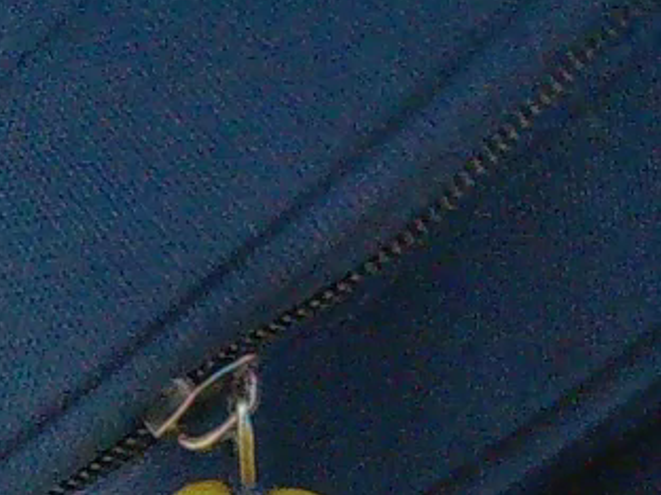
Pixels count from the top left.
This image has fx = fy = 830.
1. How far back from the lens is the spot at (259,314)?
roughly 3.6 inches
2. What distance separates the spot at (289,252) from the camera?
roughly 3.5 inches
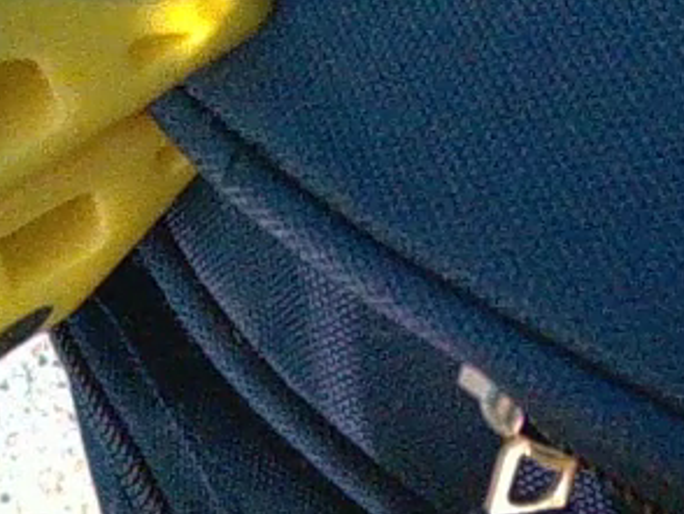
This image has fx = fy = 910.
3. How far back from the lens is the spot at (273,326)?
roughly 4.1 inches
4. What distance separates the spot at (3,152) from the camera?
roughly 3.0 inches
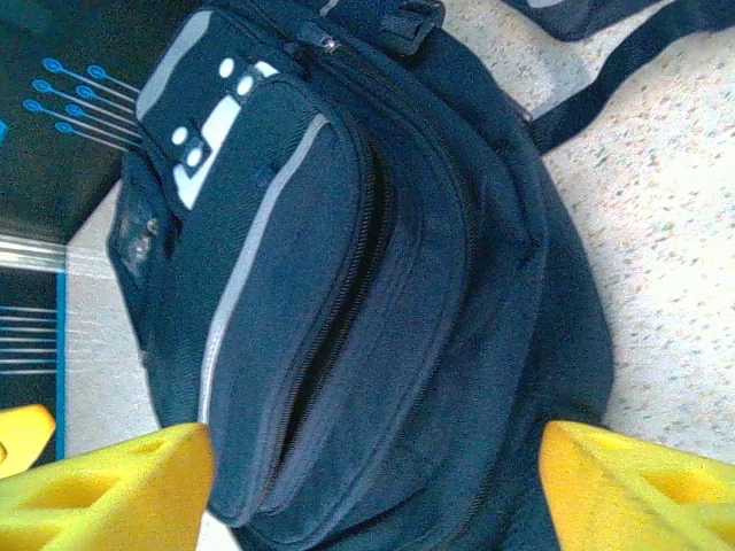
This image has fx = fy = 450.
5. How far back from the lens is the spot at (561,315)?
roughly 8.2 inches
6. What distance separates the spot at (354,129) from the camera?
roughly 7.0 inches
